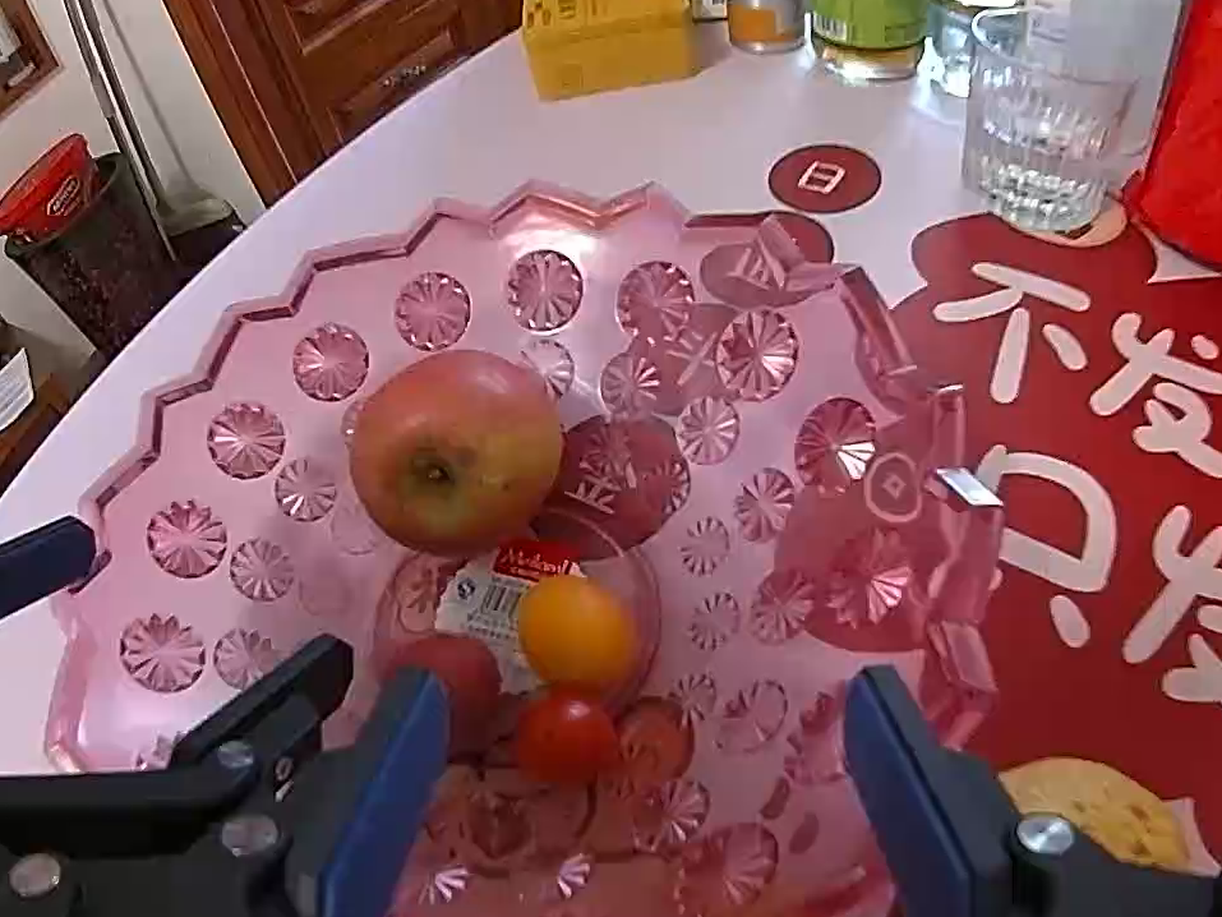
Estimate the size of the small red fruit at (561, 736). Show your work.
Actual size ~ 2.8 cm
Endpoints: (515, 736), (618, 736)
Size in the image = 618 - 515 = 103 px
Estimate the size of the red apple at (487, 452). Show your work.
Actual size ~ 6.6 cm
Endpoints: (350, 452), (562, 452)
Size in the image = 562 - 350 = 212 px
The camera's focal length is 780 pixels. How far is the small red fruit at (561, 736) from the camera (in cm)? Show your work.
Depth = focal length * actual size / size in the image = 780 * 2.8 / 103 = 21.2 cm
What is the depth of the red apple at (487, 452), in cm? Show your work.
Depth = focal length * actual size / size in the image = 780 * 6.6 / 212 = 24.3 cm
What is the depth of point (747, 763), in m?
0.19
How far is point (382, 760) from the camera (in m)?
0.09
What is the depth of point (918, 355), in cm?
29.0
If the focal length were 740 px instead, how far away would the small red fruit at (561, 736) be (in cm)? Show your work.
Depth = focal length * actual size / size in the image = 740 * 2.8 / 103 = 20.1 cm
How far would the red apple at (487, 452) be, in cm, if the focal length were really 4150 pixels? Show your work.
Depth = focal length * actual size / size in the image = 4150 * 6.6 / 212 = 129.2 cm
